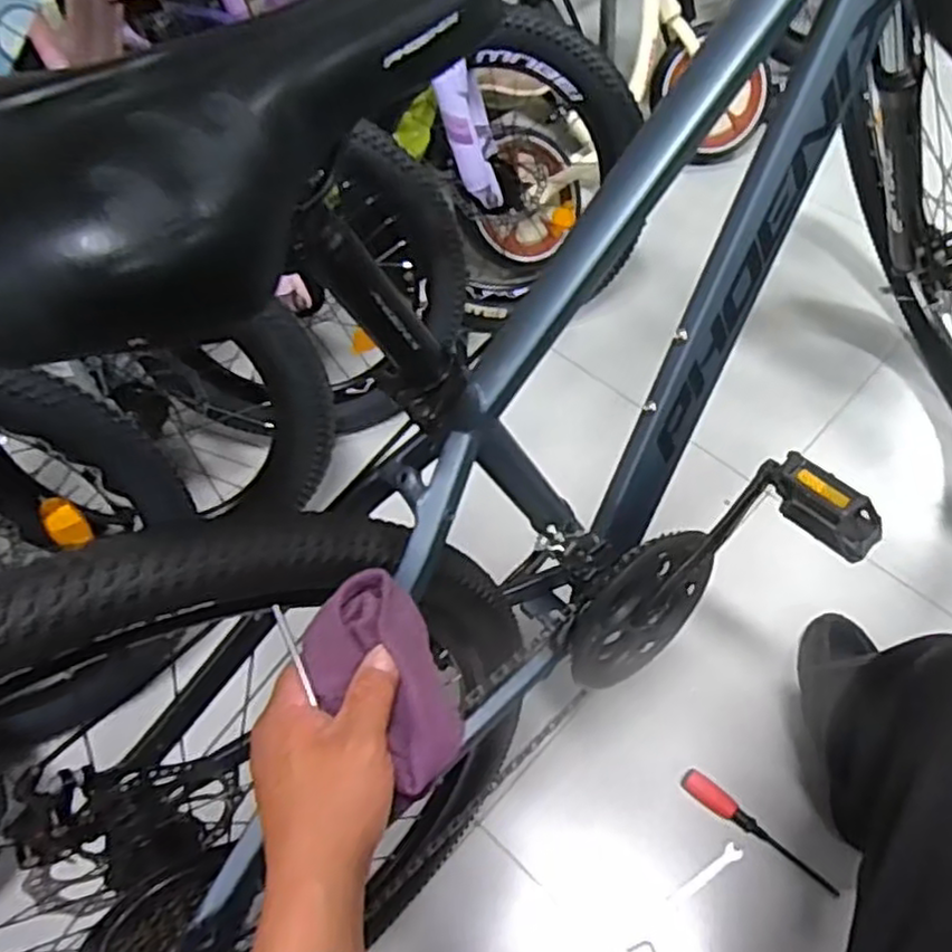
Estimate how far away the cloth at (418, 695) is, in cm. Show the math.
Edges: (323, 603), (457, 762)
Real size parallel to the image plane: about 11.6 cm
Apparent size = sqrt((457 - 323)^2 + (762 - 603)^2) = 208 px
Focal length: about 770 px
Distance = focal length * real size / apparent size = 770 * 11.6 / 208 = 42.9 cm
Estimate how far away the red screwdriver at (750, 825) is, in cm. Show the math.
Edges: (684, 774), (837, 897)
Real size parallel to the image plane: about 22.1 cm
Apparent size = sqrt((837 - 684)^2 + (897 - 774)^2) = 196 px
Distance = focal length * real size / apparent size = 770 * 22.1 / 196 = 86.8 cm
